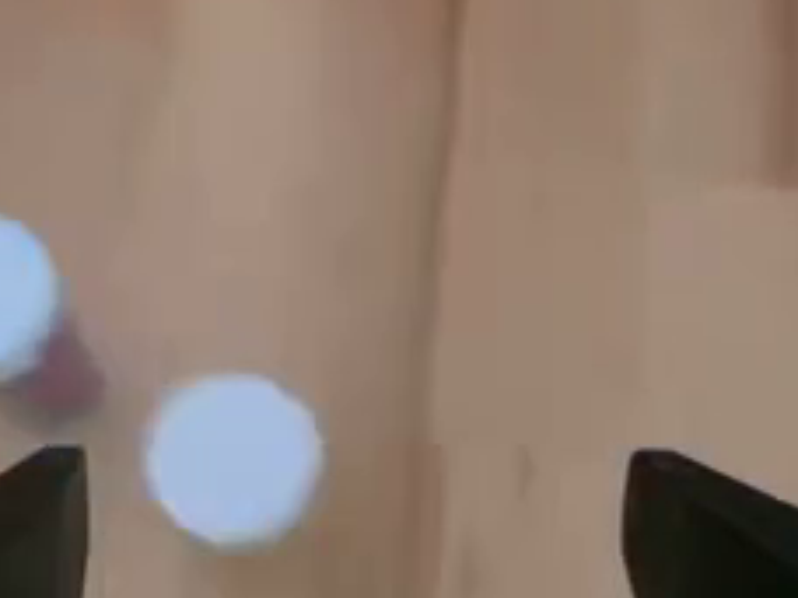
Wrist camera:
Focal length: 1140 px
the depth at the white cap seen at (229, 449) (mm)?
175 mm

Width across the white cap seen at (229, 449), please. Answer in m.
0.027 m

